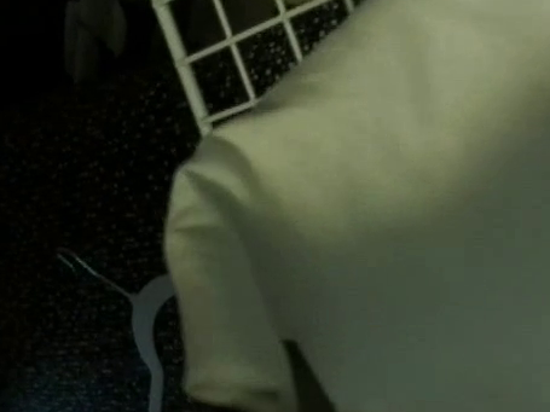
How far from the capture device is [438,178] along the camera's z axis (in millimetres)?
208

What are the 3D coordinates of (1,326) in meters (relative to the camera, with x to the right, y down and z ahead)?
(-0.289, 0.128, 0.910)

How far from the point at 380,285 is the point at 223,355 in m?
0.06

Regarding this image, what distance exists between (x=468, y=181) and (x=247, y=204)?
53 millimetres

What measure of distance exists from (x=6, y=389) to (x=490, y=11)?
845mm

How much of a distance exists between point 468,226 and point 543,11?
50 millimetres

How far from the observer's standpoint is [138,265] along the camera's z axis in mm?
763

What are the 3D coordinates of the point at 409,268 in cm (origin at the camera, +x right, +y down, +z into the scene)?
(2.8, 1.4, 20.4)

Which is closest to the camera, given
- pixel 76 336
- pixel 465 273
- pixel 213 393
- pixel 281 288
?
pixel 213 393

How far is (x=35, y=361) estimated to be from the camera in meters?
0.89

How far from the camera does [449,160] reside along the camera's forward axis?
0.21 meters

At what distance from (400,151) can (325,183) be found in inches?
0.76

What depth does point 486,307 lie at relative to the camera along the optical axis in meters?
0.21

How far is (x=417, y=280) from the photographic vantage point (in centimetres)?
20.5

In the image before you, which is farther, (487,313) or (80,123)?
(80,123)

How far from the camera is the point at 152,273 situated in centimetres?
75.6

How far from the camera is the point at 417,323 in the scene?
204 millimetres

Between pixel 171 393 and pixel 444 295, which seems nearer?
pixel 444 295

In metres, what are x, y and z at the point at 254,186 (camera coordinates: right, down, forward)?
(-0.005, -0.004, 0.189)

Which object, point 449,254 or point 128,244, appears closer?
point 449,254

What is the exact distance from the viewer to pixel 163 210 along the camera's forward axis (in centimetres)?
72.8

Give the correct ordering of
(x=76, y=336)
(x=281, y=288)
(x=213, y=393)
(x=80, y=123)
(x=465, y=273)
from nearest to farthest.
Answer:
(x=213, y=393) < (x=281, y=288) < (x=465, y=273) < (x=80, y=123) < (x=76, y=336)
